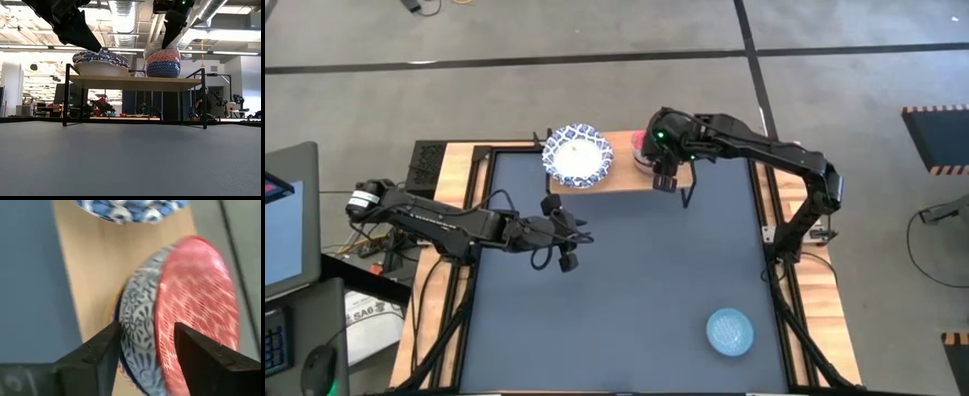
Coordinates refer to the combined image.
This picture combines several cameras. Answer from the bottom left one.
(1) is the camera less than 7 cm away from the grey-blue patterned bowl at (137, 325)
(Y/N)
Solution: N
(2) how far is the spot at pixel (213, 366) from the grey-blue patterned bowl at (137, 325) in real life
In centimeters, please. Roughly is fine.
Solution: approx. 4 cm
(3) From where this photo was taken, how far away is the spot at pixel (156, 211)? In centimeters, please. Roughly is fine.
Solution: approx. 19 cm
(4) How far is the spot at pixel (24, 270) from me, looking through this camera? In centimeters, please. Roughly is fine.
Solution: approx. 31 cm
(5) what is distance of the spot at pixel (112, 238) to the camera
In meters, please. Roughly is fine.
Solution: approx. 0.20 m
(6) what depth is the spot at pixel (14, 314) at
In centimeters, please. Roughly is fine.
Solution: approx. 29 cm
